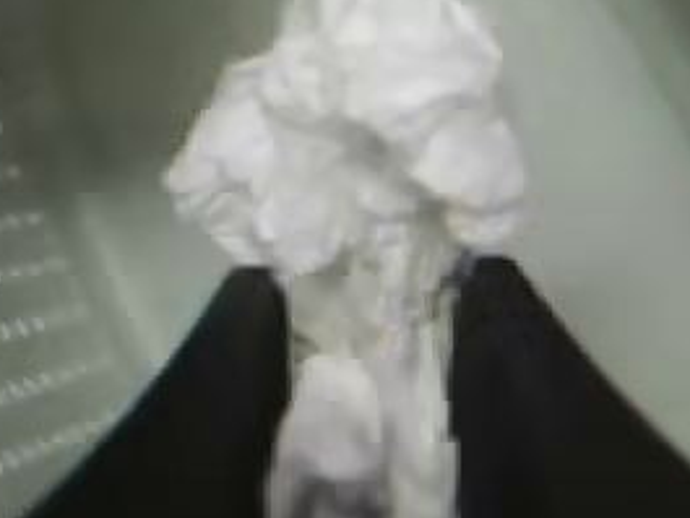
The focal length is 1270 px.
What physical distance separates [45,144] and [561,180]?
0.405ft

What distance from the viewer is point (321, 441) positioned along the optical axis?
0.371 feet

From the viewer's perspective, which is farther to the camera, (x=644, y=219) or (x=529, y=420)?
(x=644, y=219)

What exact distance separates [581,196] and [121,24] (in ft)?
0.396

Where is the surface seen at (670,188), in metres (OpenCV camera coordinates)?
(0.074, -0.016, 0.287)

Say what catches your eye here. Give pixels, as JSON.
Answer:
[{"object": "crumpled white tissue-paper wad", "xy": [350, 154]}]

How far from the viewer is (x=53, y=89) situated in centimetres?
31.2

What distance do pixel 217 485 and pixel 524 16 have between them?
227mm

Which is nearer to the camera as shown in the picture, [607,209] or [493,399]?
[493,399]

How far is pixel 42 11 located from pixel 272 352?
9.00 inches

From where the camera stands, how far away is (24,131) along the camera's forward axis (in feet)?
1.003

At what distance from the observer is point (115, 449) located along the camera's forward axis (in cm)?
8.9

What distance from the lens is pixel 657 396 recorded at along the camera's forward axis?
0.287 metres

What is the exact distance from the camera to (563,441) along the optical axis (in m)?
0.088

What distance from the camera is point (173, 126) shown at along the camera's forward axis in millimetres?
310

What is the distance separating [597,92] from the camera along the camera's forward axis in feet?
0.953

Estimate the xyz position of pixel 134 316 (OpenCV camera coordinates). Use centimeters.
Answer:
(-5.0, 1.3, 30.9)

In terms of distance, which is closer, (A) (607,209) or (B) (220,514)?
(B) (220,514)
